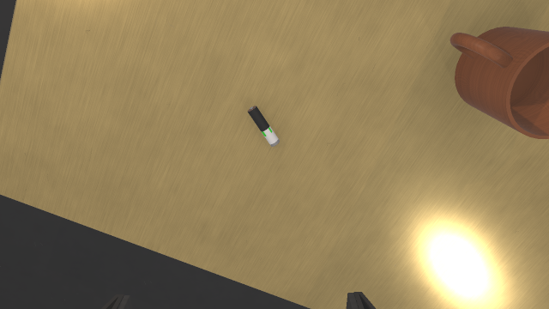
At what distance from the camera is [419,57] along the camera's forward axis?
1.142ft

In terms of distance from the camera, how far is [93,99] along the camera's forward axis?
0.360 metres

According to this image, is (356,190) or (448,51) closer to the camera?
(448,51)

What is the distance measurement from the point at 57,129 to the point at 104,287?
1.143 meters

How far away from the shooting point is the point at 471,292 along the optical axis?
46.4cm

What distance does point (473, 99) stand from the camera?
1.087ft

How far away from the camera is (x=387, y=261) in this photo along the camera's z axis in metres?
0.443

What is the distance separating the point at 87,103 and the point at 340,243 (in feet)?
1.025

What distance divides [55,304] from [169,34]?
55.03 inches

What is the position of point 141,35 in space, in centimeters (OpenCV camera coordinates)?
(-12.3, -10.9, 33.7)

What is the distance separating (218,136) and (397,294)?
0.303 meters

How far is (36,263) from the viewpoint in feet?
4.169

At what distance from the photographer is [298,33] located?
0.338 metres

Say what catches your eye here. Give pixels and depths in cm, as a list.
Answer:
- mug (498, 78): 28.7 cm
- battery (263, 125): 36.2 cm

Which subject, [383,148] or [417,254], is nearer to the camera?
[383,148]

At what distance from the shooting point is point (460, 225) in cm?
42.4

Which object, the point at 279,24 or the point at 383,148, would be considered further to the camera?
the point at 383,148

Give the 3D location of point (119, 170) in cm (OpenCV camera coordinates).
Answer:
(-16.5, 1.7, 39.0)
